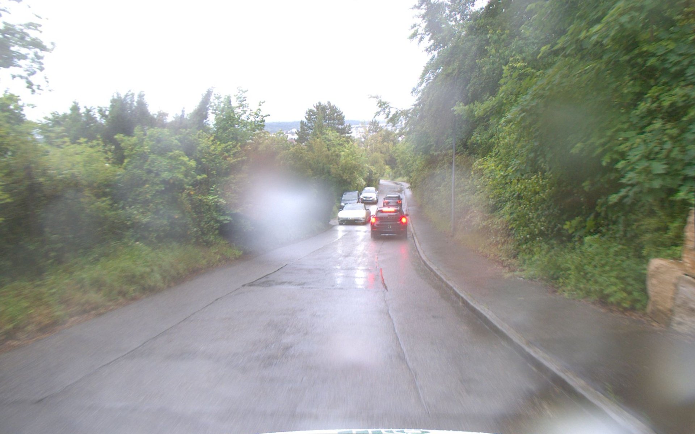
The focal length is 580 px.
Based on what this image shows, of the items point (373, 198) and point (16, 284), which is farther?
point (373, 198)

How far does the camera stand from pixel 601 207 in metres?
9.84

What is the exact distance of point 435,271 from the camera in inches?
548

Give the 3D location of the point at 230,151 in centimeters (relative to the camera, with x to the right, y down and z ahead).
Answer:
(-363, -174, 1722)

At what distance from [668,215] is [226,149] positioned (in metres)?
13.1

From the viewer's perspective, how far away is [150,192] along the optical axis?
11.5 metres

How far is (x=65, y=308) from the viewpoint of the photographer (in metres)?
7.50

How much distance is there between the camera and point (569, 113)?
385 inches

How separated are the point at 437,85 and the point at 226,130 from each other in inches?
371

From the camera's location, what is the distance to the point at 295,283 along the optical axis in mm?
11118

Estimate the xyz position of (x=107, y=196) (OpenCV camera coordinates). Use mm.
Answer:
(-4493, -300, 10693)

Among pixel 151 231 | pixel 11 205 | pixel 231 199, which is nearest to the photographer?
pixel 11 205

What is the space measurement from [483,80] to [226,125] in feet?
31.0

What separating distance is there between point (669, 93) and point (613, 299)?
2.74m

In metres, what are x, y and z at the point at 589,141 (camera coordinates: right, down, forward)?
(3.59, -1.04, 8.86)

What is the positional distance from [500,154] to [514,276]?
188 inches

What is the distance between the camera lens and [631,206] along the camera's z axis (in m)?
9.38

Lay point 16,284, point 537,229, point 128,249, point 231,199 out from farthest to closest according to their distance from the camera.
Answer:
point 231,199, point 537,229, point 128,249, point 16,284

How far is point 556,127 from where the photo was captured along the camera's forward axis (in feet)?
34.9

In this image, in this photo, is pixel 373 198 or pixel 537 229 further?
pixel 373 198

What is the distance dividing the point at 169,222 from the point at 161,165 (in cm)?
111

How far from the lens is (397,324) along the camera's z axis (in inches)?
301

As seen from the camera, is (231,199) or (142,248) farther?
(231,199)
